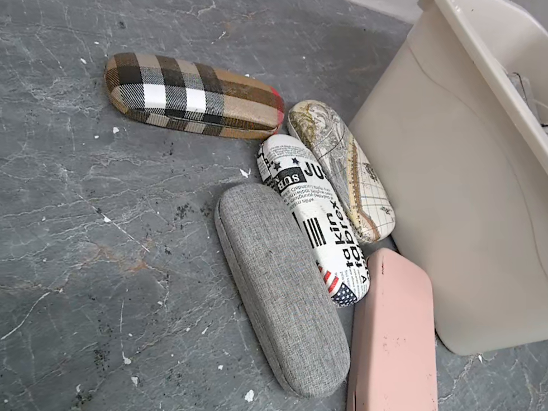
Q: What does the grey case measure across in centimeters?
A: 6 centimetres
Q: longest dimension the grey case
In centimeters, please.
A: 16 centimetres
